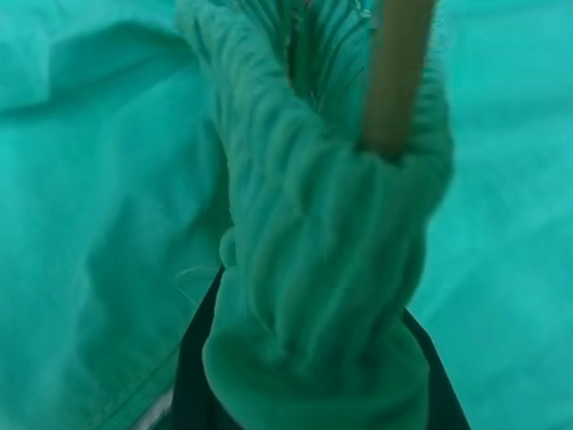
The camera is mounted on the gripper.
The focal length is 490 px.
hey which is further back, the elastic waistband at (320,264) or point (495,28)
point (495,28)

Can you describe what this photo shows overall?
A bunched, gathered piece of green fabric stands up in the middle of the view, with a brownish stick-like object poking into its opening. Dark gripper parts show on both sides of it near the bottom. More smooth, lightly creased teal-green cloth fills the background.

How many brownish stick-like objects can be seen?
There is one brownish stick-like object.

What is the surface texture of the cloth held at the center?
It is gathered into many puckered ridges and wrinkles.

